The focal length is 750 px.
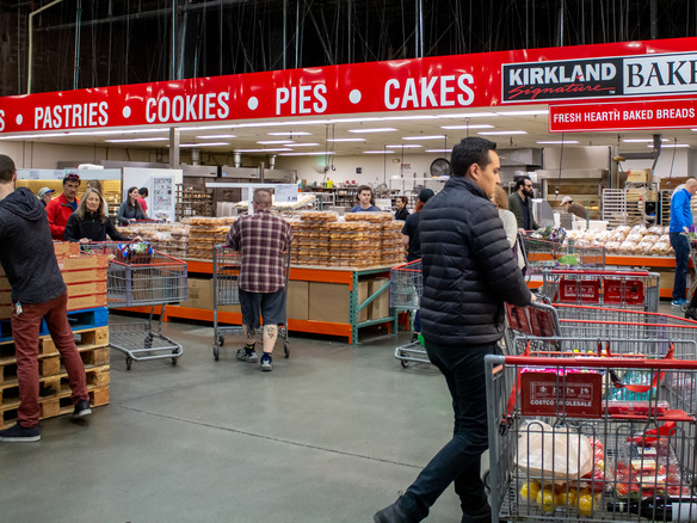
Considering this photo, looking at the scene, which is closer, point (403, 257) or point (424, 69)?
point (403, 257)

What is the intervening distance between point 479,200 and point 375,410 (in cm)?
266

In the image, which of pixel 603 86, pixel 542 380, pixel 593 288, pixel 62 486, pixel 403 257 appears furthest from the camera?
pixel 603 86

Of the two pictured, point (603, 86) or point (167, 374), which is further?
point (603, 86)

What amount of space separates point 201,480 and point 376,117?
10661mm

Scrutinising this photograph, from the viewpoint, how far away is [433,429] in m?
4.91

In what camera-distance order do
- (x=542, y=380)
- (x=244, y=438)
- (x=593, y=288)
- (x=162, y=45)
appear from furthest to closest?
(x=162, y=45), (x=593, y=288), (x=244, y=438), (x=542, y=380)

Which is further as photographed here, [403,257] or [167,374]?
[403,257]

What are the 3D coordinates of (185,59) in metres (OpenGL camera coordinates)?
(-5.24, 6.51, -24.15)

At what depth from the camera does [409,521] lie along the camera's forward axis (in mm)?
3140

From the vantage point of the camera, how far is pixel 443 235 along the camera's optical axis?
3.13 meters

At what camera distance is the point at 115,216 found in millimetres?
13674

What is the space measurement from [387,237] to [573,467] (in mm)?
5884

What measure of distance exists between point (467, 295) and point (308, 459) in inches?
68.6

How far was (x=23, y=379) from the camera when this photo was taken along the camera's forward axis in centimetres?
461

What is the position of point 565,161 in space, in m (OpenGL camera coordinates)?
(5.79, 2.66, -19.95)

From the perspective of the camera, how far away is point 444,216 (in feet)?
10.3

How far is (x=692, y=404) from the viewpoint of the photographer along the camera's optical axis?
8.89 ft

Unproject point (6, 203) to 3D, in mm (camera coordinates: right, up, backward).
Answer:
(-2033, 344, -4473)

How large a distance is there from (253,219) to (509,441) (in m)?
4.24

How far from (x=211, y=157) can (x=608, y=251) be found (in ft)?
57.2

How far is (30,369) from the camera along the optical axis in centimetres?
464

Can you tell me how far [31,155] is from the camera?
2167cm
